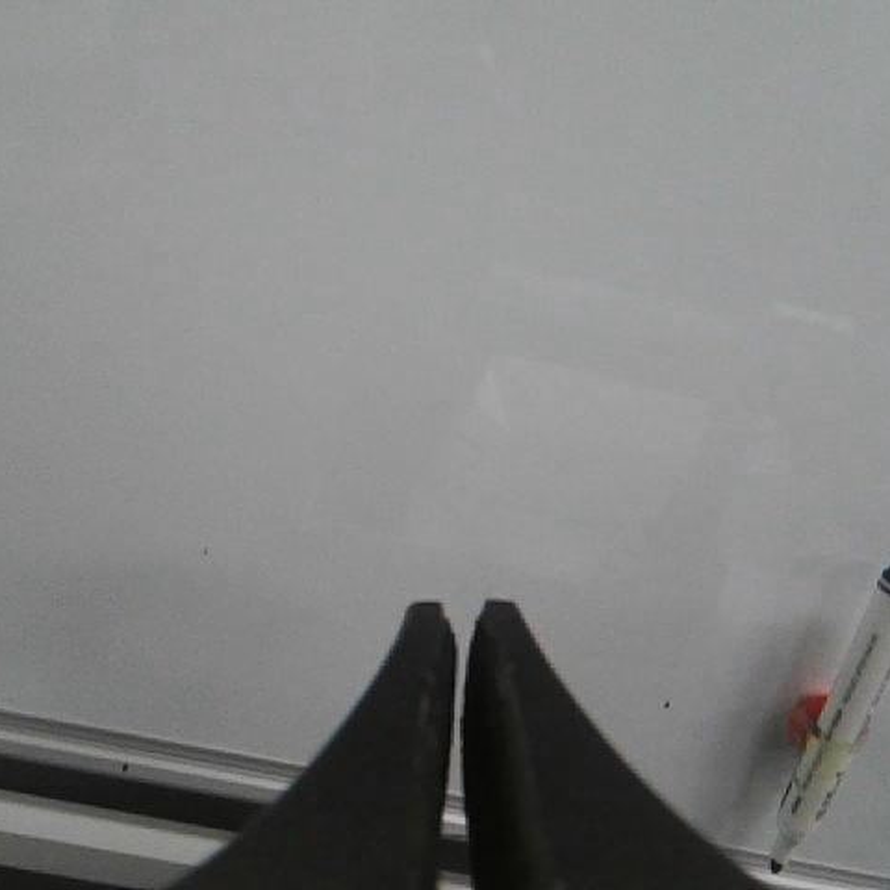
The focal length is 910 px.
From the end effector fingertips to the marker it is 25.2 centimetres.
